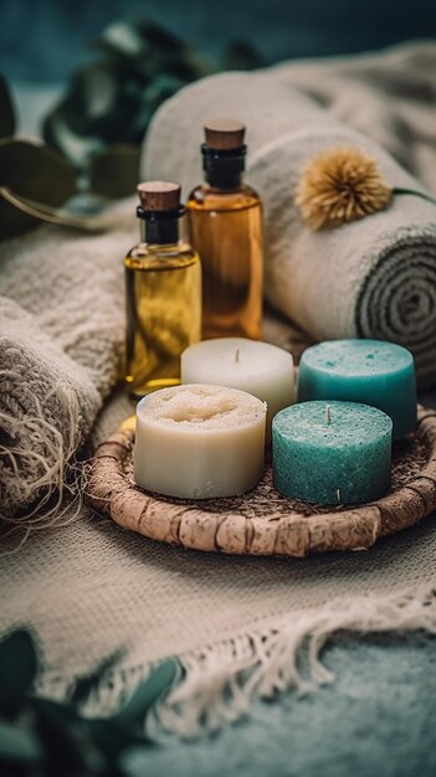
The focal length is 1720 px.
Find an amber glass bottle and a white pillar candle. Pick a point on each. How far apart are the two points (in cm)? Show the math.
Amber glass bottle: pixel (227, 236), depth ≈ 87.4 cm
White pillar candle: pixel (199, 442), depth ≈ 72.3 cm
Offset in the image plane ≈ 10.1 cm
Depth offset = 87.4 - 72.3 = 15.1 cm
Straight-line distance = √(offset in the image plane² + depth offset²) = √(10.1² + 15.1²) = 18.2 cm
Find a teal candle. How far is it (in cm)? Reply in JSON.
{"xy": [332, 452], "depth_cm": 72.1}
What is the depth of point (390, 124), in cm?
105.8
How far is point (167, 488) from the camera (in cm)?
73.3
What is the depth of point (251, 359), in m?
0.799
